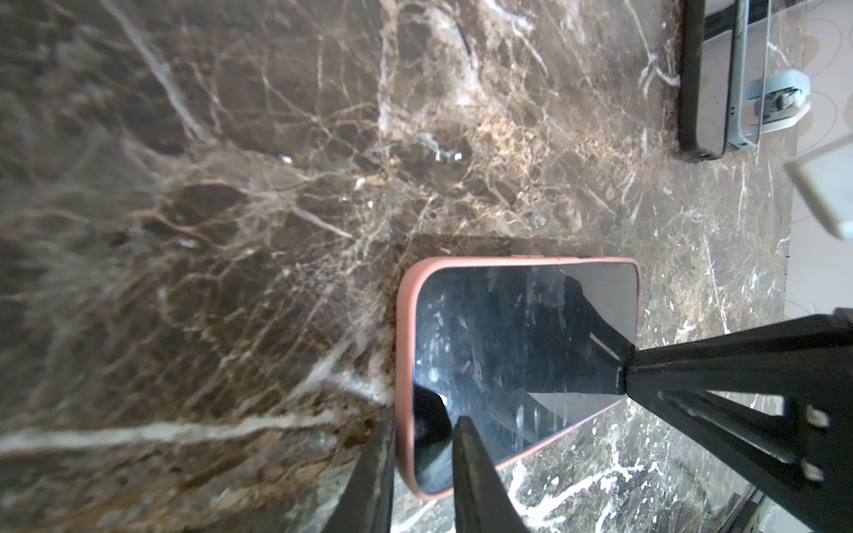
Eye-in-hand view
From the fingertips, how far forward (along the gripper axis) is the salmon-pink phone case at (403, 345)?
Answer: 1.0 cm
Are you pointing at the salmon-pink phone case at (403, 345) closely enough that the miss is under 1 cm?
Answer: no
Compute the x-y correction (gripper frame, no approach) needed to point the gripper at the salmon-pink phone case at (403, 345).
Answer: left: 0.5 cm and up: 2.7 cm
